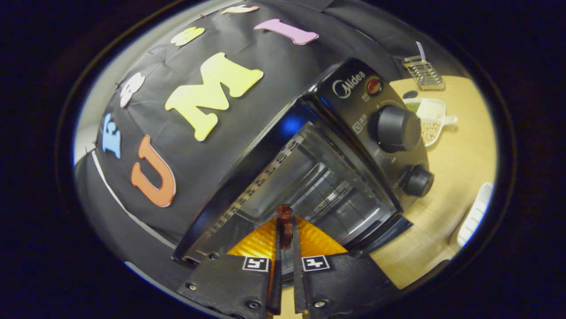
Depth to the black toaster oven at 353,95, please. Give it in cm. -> It's about 7 cm away.
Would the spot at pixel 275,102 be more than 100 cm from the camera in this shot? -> Nope
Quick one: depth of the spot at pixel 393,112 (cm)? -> About 6 cm.
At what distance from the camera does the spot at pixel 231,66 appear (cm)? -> Looks like 39 cm.
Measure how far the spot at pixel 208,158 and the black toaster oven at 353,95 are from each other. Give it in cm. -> The distance is about 49 cm.
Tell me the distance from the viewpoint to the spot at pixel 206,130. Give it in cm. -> Close to 43 cm.
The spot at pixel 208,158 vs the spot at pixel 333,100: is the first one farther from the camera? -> Yep
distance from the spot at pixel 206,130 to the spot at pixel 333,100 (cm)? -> 48 cm or so.
